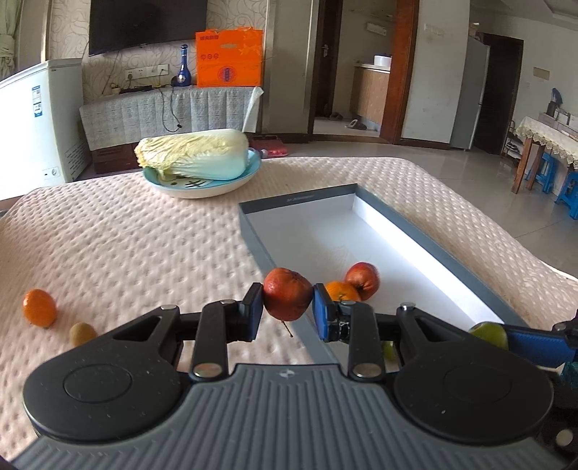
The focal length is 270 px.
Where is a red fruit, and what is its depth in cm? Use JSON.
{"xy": [288, 294], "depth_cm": 13.7}
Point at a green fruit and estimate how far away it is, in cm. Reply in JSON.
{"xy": [490, 332], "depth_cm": 9.2}
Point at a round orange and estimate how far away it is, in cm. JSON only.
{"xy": [340, 291], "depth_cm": 21.4}
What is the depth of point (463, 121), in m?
2.61
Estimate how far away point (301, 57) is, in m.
1.82
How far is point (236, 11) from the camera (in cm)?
150.7
